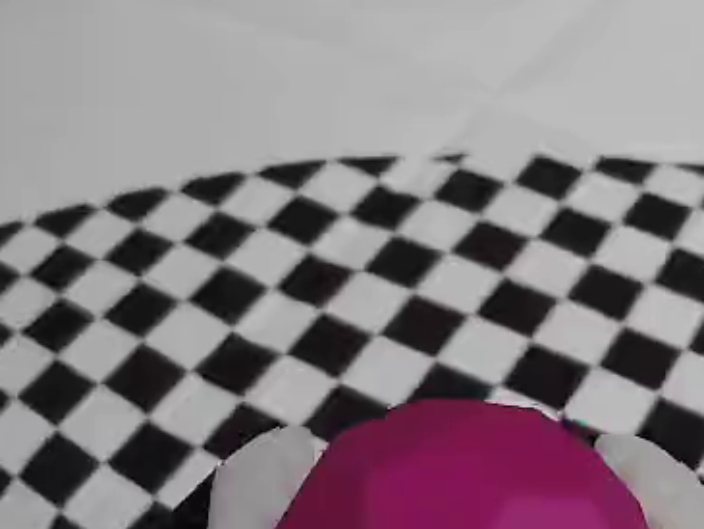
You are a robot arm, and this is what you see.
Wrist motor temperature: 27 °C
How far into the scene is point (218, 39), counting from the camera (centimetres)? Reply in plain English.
The distance between the lens and point (218, 39) is 45.9 cm.
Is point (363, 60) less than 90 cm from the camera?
Yes.
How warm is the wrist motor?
27 °C
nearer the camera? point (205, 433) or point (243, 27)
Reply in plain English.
Of point (205, 433) and point (243, 27), the camera is closer to point (205, 433).
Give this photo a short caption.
Magenta object over a checkered surface
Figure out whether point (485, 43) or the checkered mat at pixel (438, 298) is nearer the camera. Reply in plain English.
Of the checkered mat at pixel (438, 298) and point (485, 43), the shallower in depth is the checkered mat at pixel (438, 298).
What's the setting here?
A black and white checkered surface with a curved edge lies against a plain pale grey background.
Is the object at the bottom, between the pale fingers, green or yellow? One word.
Magenta
